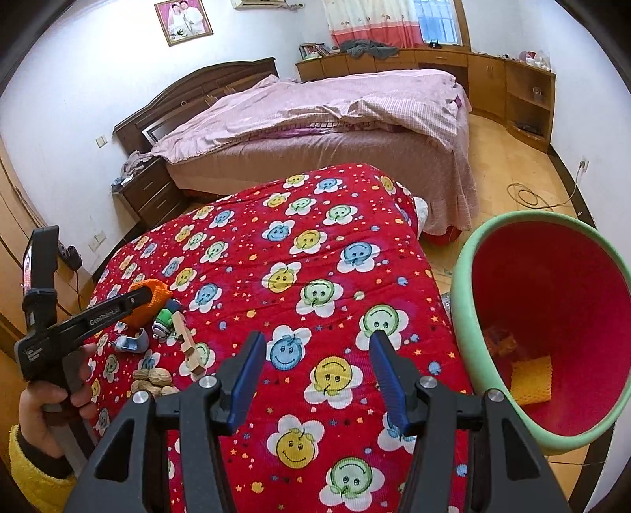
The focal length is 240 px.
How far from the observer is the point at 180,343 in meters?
0.209

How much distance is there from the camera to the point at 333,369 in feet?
0.526

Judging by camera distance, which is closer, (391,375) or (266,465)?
(391,375)

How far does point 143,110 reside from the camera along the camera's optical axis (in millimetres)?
1308

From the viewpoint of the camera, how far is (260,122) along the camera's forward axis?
966mm

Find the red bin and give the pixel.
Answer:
(552,315)

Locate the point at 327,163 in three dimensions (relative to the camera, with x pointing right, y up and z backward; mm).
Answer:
(39, 408, -830)

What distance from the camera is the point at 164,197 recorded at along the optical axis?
155.3 centimetres

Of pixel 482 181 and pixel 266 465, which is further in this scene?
pixel 482 181

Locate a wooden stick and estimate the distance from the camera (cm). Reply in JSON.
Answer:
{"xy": [189, 347], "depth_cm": 19.0}

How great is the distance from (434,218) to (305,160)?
20.75 inches

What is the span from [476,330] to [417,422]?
0.103 metres

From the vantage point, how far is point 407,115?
0.573 metres

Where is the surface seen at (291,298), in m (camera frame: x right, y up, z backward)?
(-0.022, -0.021, -0.210)

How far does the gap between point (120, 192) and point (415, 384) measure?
1.963m

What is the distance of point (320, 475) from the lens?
0.372 ft

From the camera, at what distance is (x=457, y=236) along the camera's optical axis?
0.813m

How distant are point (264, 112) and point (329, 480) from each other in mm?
1529

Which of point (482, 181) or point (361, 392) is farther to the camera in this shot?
point (482, 181)
